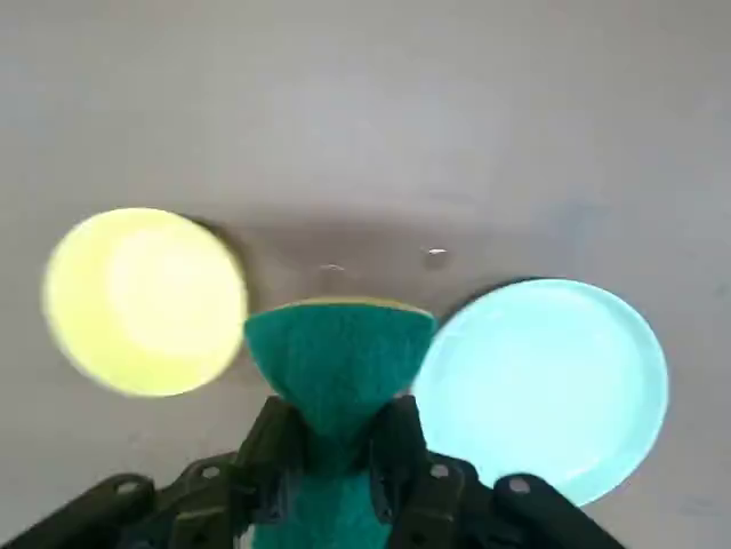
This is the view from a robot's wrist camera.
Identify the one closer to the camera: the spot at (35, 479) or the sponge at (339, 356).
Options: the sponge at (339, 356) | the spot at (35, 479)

the sponge at (339, 356)

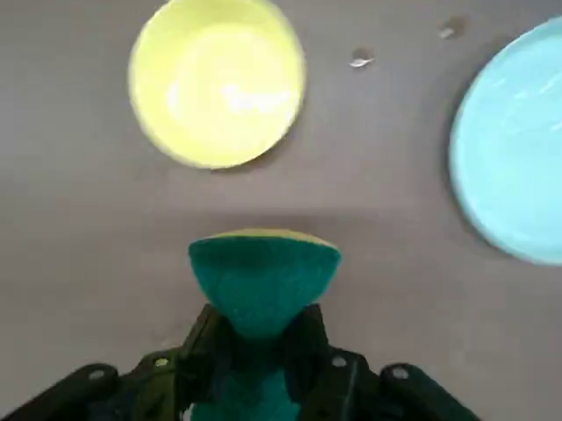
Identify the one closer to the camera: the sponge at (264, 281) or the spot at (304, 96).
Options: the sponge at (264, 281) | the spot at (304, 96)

the sponge at (264, 281)

